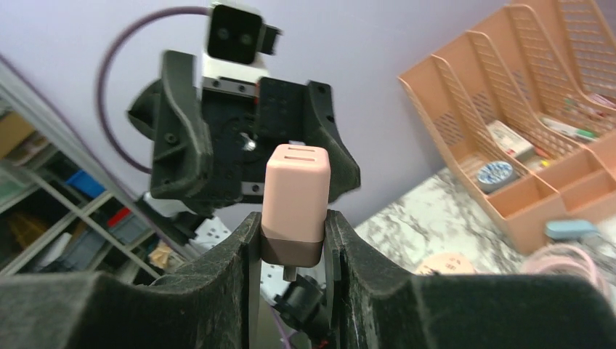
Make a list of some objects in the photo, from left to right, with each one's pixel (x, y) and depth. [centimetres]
teal plastic object: [9, 189]; 210.9 cm
metal shelf: [21, 260]; 188.9 cm
blue storage bin: [81, 180]; 213.3 cm
tape roll: [494, 176]; 57.4 cm
white box: [507, 139]; 66.5 cm
orange plastic organizer: [508, 68]; 66.7 cm
teal plastic object: [572, 229]; 45.0 cm
orange plastic organizer: [580, 32]; 58.2 cm

